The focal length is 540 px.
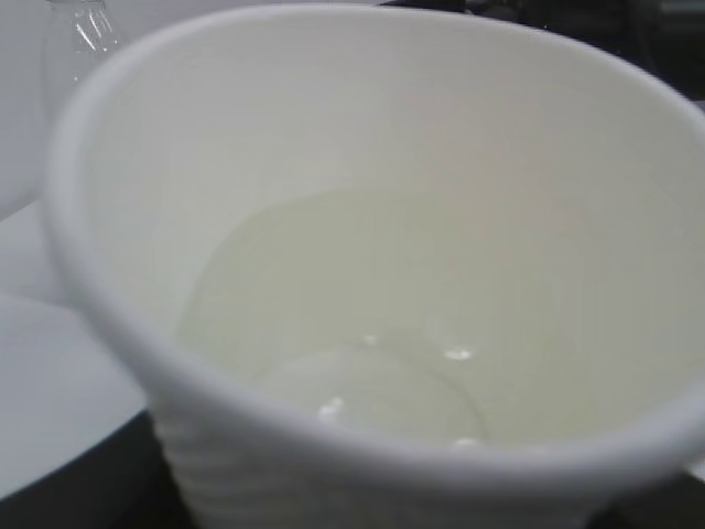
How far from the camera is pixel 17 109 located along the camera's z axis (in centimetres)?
49.7

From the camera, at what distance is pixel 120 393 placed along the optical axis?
33.1cm

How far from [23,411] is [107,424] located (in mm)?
52

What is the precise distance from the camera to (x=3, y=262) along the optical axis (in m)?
0.441

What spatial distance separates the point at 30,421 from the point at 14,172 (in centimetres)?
28.9

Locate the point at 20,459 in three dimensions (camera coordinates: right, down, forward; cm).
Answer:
(-17.7, 11.3, 29.1)

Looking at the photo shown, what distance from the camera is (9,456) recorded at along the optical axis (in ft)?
0.958

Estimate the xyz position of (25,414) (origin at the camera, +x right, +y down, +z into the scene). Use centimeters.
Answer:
(-18.9, 9.7, 31.6)

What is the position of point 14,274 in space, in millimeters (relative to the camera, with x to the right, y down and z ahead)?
(-264, 22, 427)

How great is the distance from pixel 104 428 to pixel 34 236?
0.242 m

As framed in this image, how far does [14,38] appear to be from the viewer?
1.592 feet

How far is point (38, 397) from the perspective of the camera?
12.87 inches

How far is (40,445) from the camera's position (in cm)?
29.8

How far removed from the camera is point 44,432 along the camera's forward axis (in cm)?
30.6

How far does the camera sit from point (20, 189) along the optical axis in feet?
1.693
